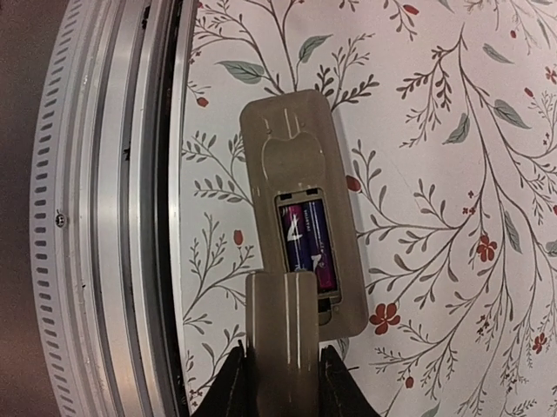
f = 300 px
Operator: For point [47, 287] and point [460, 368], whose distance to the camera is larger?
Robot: I'd go with point [47, 287].
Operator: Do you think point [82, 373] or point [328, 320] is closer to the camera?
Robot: point [328, 320]
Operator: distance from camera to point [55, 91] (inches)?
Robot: 7.7 in from the camera.
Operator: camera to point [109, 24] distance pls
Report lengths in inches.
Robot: Its depth is about 7.6 in.
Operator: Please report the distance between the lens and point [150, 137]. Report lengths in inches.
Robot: The depth is 7.3 in.
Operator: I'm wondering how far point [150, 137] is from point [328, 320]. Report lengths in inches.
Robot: Just about 6.2 in.
